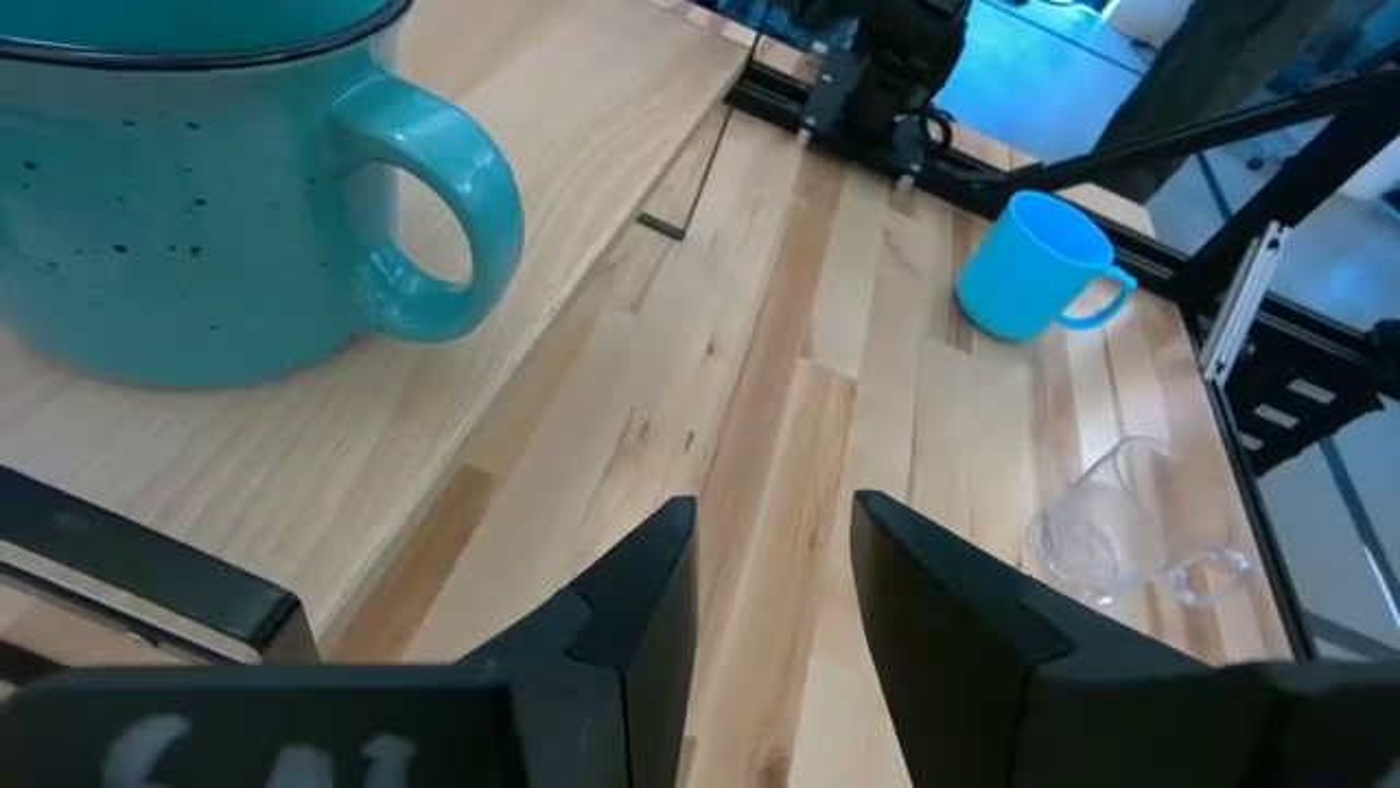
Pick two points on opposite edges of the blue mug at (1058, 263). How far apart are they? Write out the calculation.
Real span: about 11.1 cm
Endpoints: (1007, 338), (1089, 219)
Span in the image = sqrt((1089 - 1007)^2 + (338 - 219)^2) = 145 px
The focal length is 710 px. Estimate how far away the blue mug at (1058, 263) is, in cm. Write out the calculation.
Distance from the camera = focal length * real span / span in the image = 710 * 11.1 / 145 = 54.4 cm
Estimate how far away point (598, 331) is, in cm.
45.3
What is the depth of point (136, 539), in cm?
13.0
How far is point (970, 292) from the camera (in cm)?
58.0
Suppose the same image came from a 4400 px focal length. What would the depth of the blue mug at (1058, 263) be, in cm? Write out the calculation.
Distance from the camera = focal length * real span / span in the image = 4400 * 11.1 / 145 = 336.8 cm
